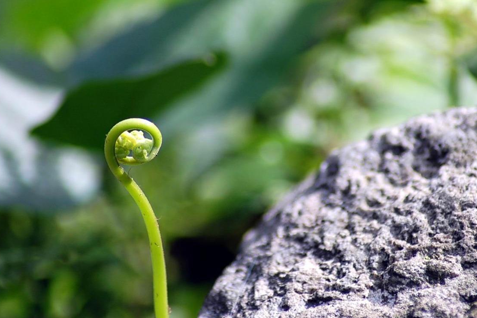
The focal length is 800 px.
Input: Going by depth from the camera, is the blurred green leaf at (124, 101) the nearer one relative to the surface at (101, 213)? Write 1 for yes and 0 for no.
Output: 1
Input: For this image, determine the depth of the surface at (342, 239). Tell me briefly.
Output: The estimated depth of the surface at (342, 239) from the camera is 15.6 cm.
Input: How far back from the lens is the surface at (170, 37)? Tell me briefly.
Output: The range from the camera to the surface at (170, 37) is 29.5 cm.
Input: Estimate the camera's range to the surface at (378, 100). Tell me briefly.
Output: The surface at (378, 100) lies at roughly 30.6 cm from the camera.
